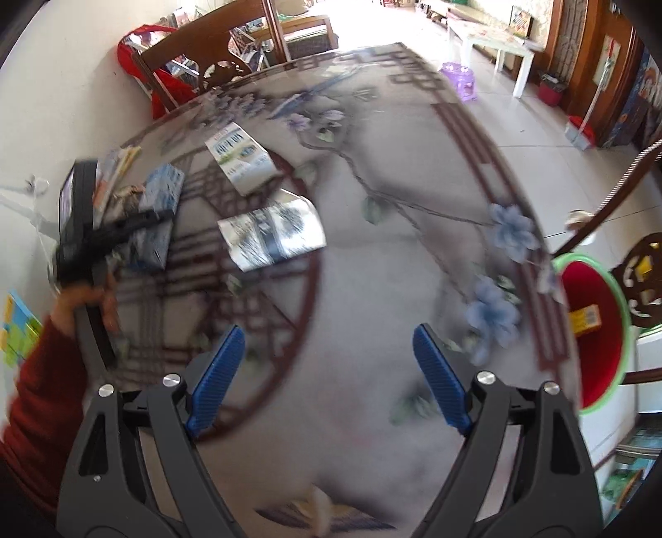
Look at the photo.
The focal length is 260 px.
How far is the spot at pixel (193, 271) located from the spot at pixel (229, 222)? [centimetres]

9.5

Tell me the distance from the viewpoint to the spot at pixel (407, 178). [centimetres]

25.0

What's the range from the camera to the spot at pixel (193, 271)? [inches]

10.3

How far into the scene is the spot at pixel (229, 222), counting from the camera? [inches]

8.4

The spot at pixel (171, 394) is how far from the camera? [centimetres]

6.2

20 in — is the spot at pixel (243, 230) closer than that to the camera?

Yes

